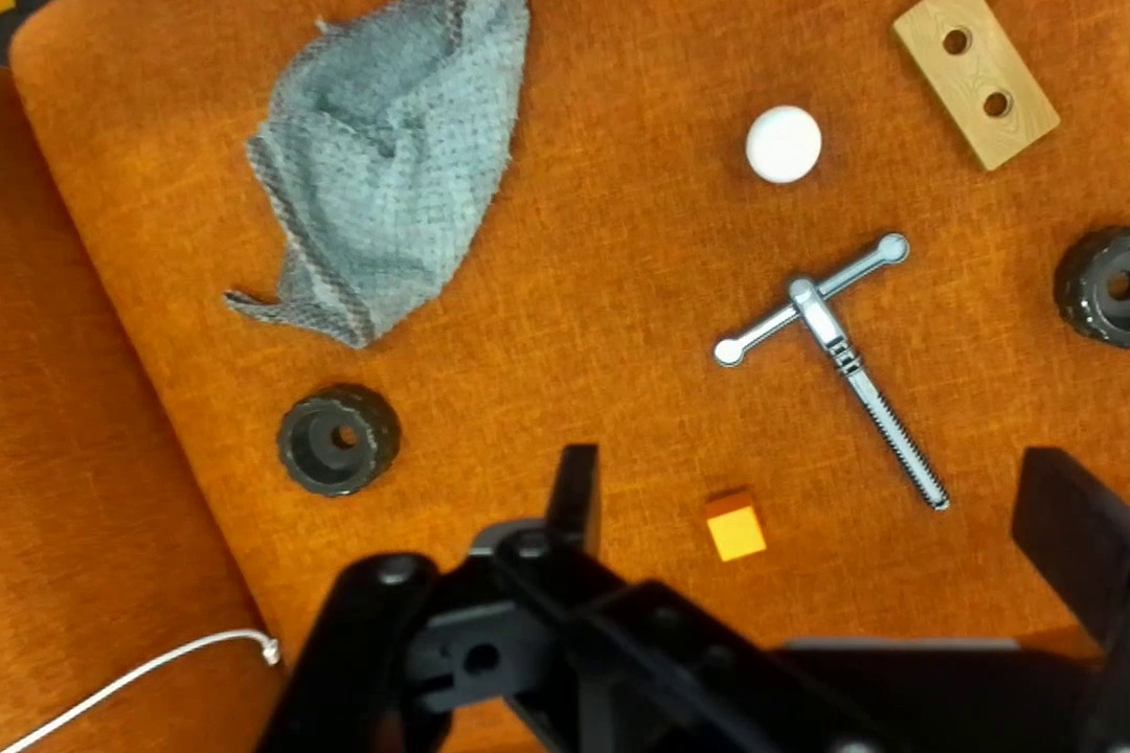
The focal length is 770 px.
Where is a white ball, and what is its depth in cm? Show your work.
Position in the image: (784, 144)
Opposite edges: (754, 173), (811, 116)
Apparent span = √((811 − 754)² + (173 − 116)²) = 81 px
True span ≈ 3.6 cm
Distance from the camera = focal length × true span / apparent span = 770 × 3.6 / 81 = 34.2 cm
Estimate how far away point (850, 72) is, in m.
0.369
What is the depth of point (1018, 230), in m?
0.378
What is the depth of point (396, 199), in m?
0.380
